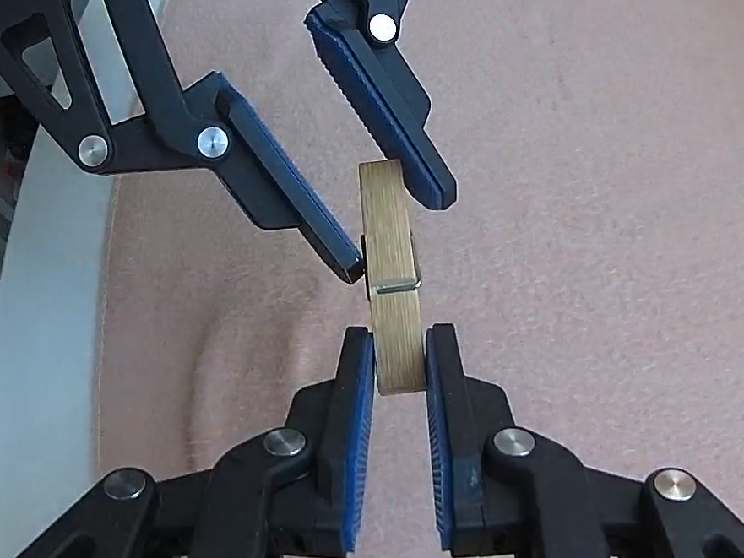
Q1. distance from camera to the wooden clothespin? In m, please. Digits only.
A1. 0.125

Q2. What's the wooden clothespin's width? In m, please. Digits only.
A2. 0.013

